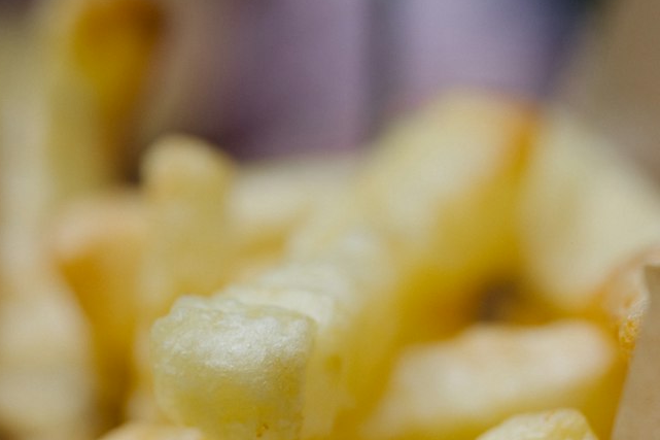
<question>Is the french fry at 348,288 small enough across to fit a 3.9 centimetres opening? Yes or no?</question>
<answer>yes</answer>
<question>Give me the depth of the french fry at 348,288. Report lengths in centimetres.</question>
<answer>24 centimetres</answer>
